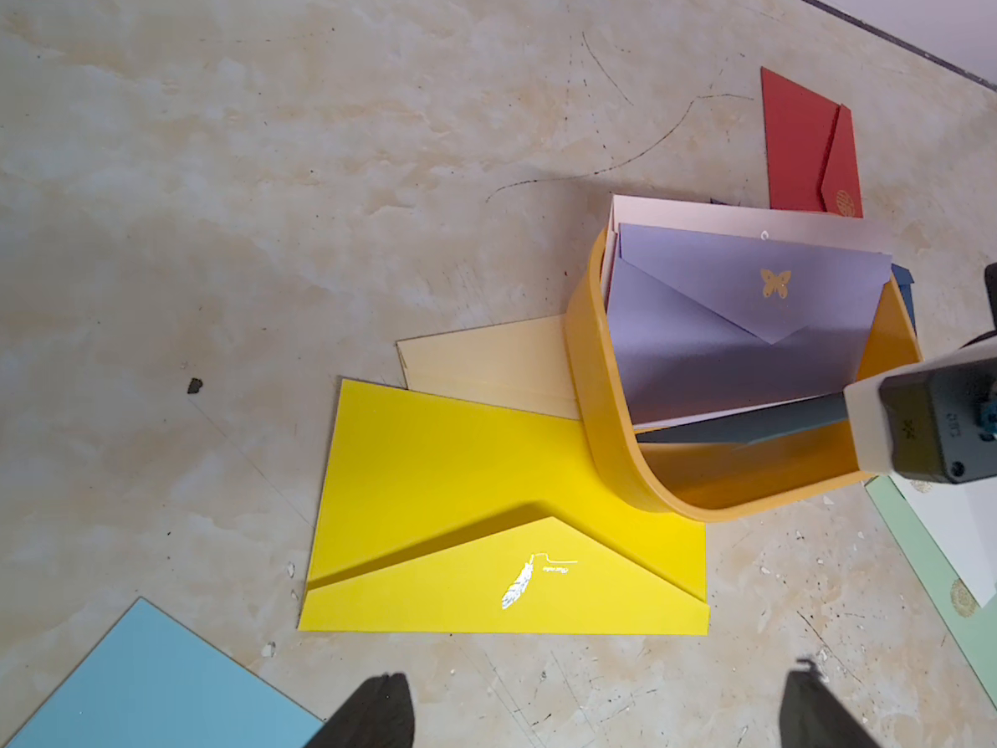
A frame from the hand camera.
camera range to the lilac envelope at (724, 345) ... 337 mm
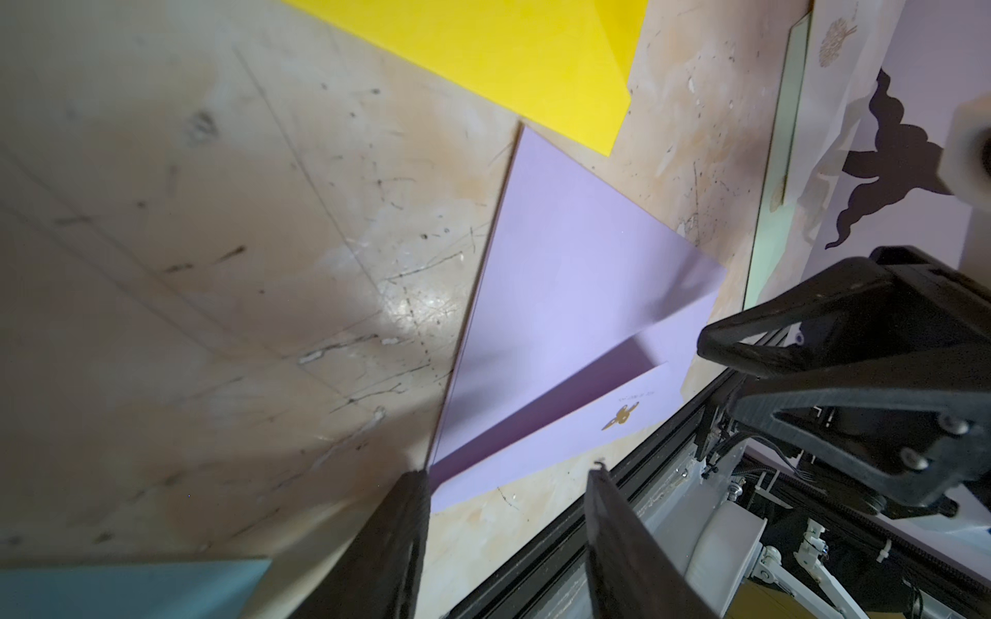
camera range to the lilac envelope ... 137 mm
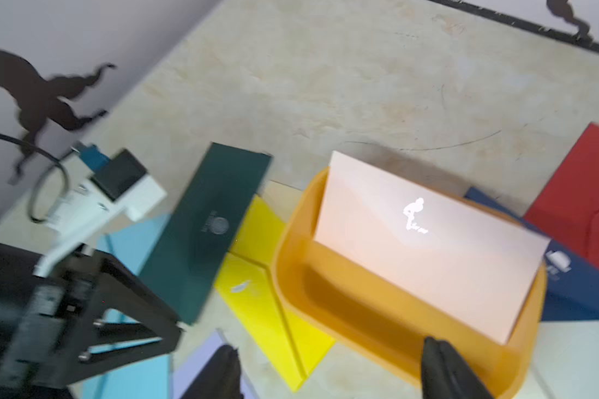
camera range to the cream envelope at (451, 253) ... 352 mm
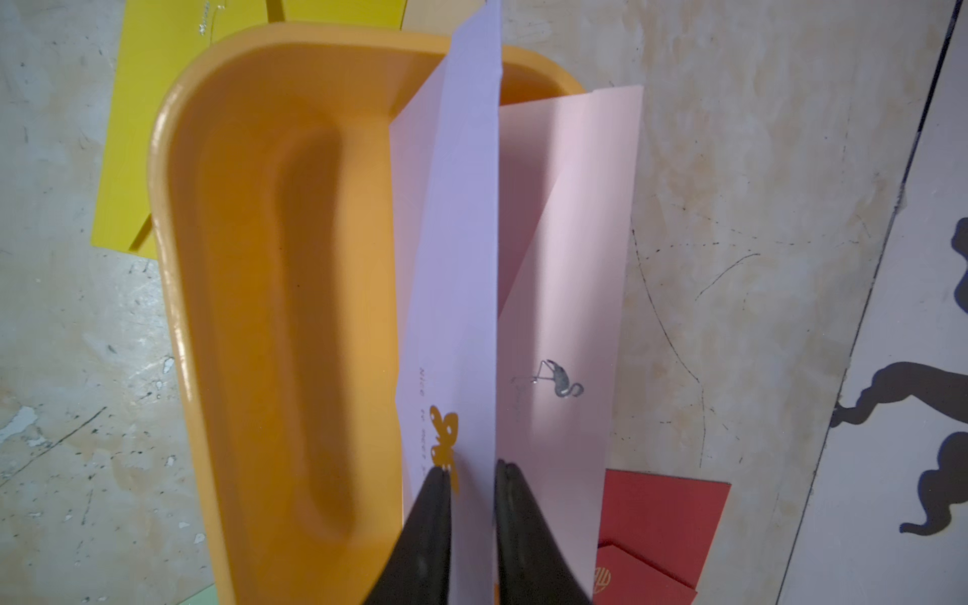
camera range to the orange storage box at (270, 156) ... 154 mm
